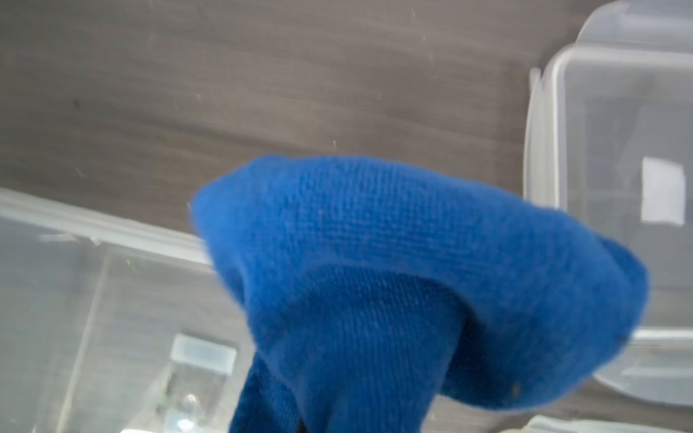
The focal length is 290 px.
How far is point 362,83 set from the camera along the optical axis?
0.186 meters

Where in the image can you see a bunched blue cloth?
(405,285)

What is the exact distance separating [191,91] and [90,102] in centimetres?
6.1

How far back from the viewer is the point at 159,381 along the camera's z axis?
17.1cm

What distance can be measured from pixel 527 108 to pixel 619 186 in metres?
0.075

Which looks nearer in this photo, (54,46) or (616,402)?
(616,402)

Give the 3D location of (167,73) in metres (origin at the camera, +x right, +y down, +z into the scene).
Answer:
(-0.112, -0.084, 0.187)

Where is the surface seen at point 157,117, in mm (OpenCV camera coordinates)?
(-117, -57, 184)

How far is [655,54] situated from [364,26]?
0.642 ft

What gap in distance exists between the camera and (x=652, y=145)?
7.07 inches

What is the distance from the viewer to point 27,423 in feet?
0.559

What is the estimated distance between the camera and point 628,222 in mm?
174

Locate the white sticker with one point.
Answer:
(664, 195)

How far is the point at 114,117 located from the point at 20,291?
109 mm

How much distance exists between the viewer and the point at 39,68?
187 mm

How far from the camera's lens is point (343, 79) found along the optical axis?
0.186m

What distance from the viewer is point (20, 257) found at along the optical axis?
0.178 meters
